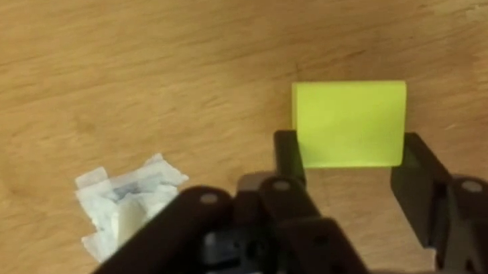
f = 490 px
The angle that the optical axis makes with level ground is 72°.
